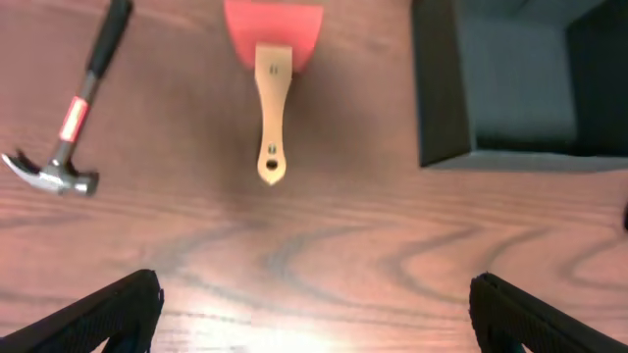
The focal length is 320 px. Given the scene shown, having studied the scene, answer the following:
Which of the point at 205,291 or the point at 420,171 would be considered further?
the point at 420,171

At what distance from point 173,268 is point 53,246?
0.094 metres

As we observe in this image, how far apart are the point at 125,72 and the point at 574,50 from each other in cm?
47.6

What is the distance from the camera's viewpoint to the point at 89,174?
0.265 meters

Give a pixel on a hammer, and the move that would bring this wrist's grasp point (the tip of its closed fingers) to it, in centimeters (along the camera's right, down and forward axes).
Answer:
[75, 118], offset (-19.9, -8.3, 16.6)

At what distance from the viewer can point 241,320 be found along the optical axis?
269mm

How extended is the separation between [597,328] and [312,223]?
0.319 meters

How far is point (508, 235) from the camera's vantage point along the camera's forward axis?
326 millimetres

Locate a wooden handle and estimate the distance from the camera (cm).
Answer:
[272,88], 29.0 cm

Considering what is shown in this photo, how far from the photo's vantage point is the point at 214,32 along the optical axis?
304 millimetres

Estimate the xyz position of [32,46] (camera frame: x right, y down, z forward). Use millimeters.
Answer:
(-245, -113, 273)

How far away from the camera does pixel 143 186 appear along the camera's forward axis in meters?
0.271

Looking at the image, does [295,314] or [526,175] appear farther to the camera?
[526,175]

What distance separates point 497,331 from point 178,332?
0.832 ft

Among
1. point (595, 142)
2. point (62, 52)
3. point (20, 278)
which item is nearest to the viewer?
point (20, 278)

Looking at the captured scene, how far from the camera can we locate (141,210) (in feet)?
0.879

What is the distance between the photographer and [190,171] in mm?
280

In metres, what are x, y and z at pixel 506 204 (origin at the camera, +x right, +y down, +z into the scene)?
(0.199, 0.029, 0.331)

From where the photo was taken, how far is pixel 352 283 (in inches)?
11.42
